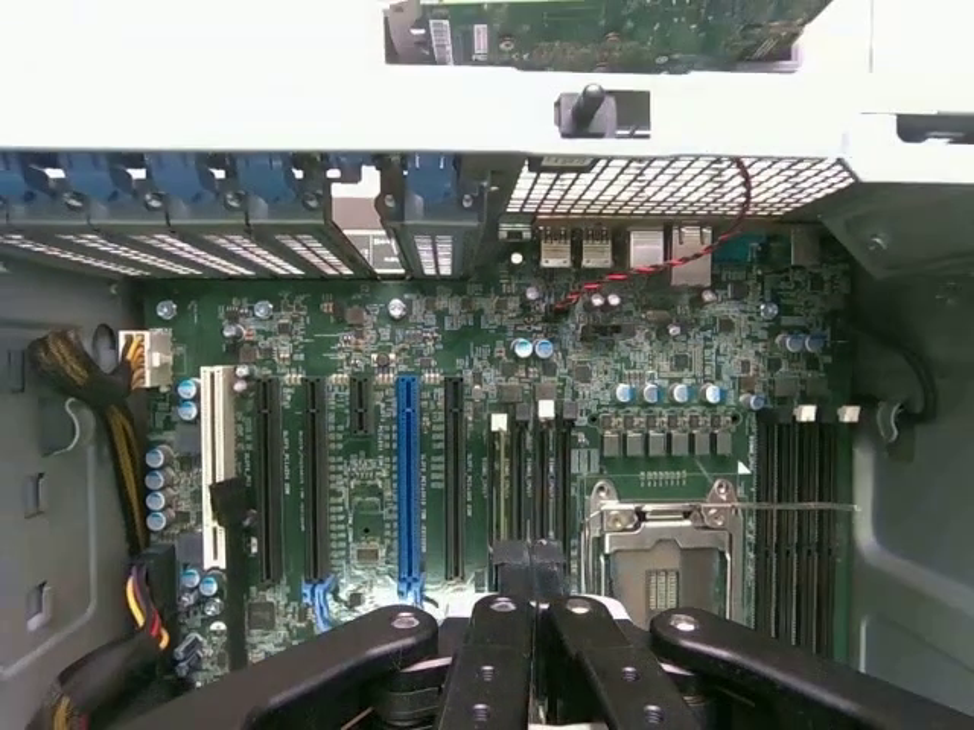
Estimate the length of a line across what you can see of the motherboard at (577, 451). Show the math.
True size ≈ 31.6 cm
Opposite edges: (150, 470), (846, 440)
Size in pixels = √((846 − 150)² + (470 − 440)²) = 697 px
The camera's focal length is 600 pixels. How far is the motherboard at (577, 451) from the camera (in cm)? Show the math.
Depth = focal length × true size / size in pixels = 600 × 31.6 / 697 = 27.2 cm
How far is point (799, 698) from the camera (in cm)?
8.3
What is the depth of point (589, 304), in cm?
26.3
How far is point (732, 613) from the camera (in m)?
0.276
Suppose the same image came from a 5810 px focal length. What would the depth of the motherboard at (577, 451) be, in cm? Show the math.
Depth = focal length × true size / size in pixels = 5810 × 31.6 / 697 = 263.4 cm
